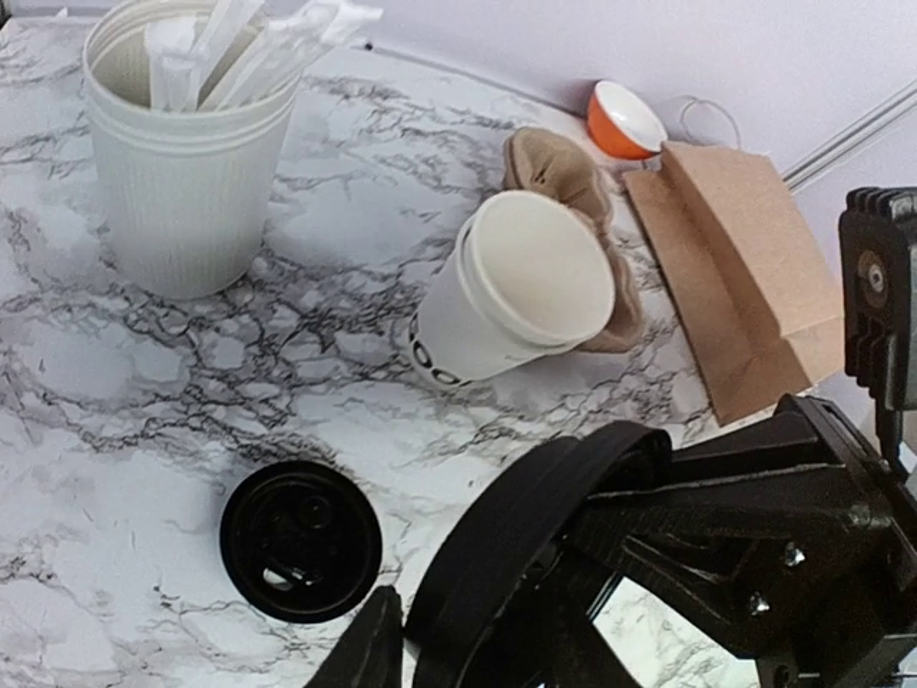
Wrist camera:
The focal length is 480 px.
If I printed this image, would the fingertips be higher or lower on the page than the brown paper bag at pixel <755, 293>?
lower
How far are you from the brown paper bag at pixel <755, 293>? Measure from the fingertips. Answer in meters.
0.446m
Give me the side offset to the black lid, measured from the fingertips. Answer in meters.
0.095m to the left
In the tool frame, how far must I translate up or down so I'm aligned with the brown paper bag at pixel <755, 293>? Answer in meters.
0.033m down
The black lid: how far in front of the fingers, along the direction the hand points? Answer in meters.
0.121m
